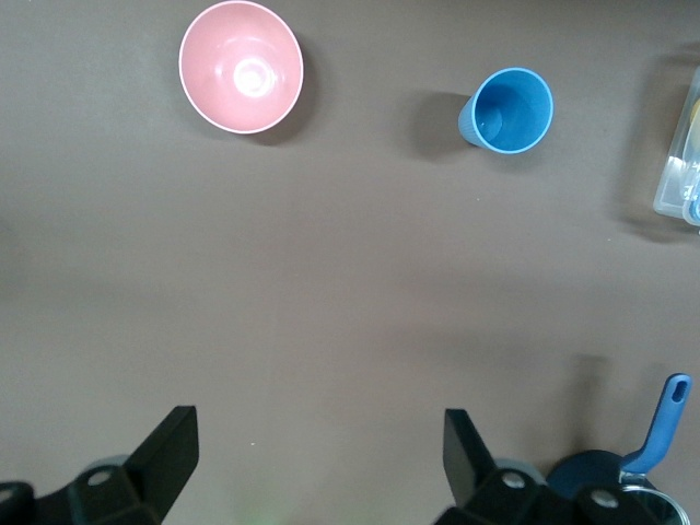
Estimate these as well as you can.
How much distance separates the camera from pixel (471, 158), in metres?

That's 0.539 metres.

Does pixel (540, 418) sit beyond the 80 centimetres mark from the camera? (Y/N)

N

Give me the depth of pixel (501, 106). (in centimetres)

It's roughly 51.4 centimetres from the lens.

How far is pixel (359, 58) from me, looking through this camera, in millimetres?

Maybe 510 millimetres.

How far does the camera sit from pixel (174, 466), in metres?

Maybe 0.130 metres.

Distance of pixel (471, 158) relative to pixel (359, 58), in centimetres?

Roughly 18.6 centimetres.

